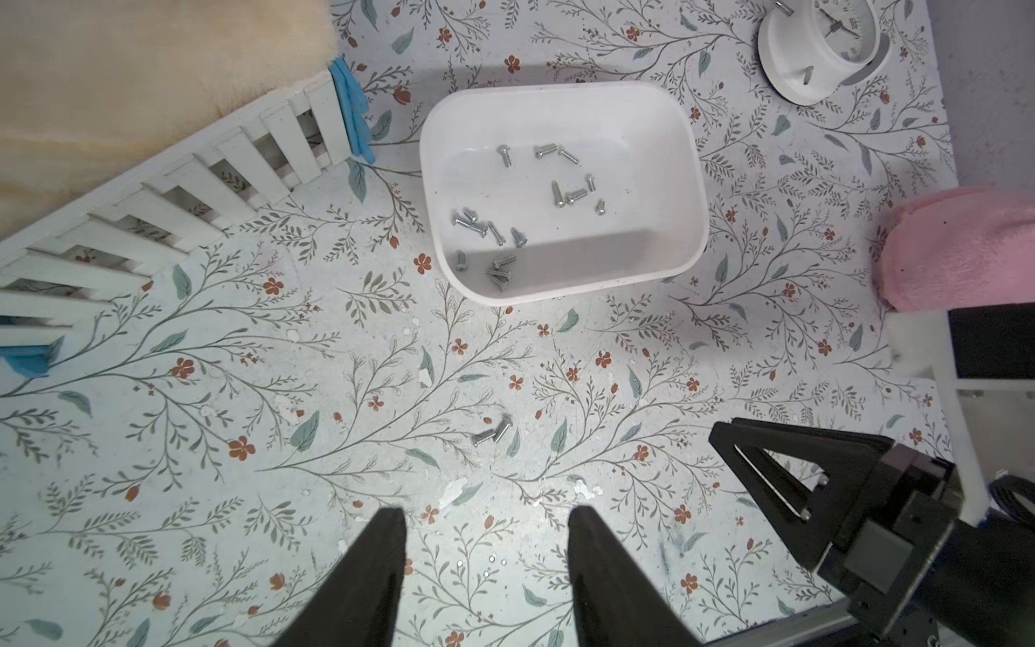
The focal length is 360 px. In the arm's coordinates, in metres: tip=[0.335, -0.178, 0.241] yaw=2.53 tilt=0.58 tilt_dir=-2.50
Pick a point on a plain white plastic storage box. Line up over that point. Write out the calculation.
Plain white plastic storage box: pixel (620, 124)
Where the gripper would land: (441, 404)
Offset right in the image ≈ 0.167 m
Offset up in the image ≈ 0.246 m
Image right, in the arm's axes = (cos(yaw), sin(yaw)) = (cos(2.53), sin(2.53)) = (-0.819, 0.574)
Image up, in the arm's axes = (-sin(yaw), cos(yaw)) = (-0.574, -0.819)
Move = offset right × image right + offset up × image up = 0.167 × (-0.819, 0.574) + 0.246 × (-0.574, -0.819) = (-0.278, -0.106) m
New position = tip + move = (0.335, -0.178) + (-0.278, -0.106) = (0.057, -0.284) m
Length of the move = √((-0.278)² + (-0.106)²) = 0.298 m
Already lined up (within 0.02 m)? 0.298 ≥ 0.02, so no
